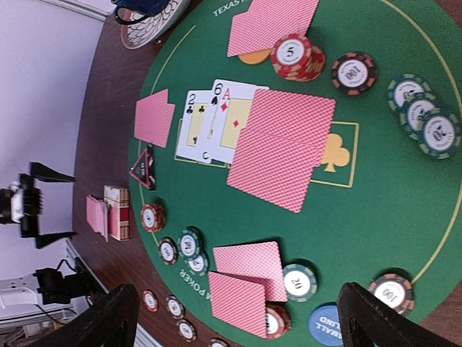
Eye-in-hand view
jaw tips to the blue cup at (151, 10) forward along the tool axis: 37 cm
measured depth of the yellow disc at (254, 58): 25 cm
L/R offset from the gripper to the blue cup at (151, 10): left by 15 cm
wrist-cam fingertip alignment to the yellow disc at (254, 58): right by 2 cm, then up by 10 cm
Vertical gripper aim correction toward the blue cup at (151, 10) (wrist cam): up
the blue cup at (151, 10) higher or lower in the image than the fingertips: higher
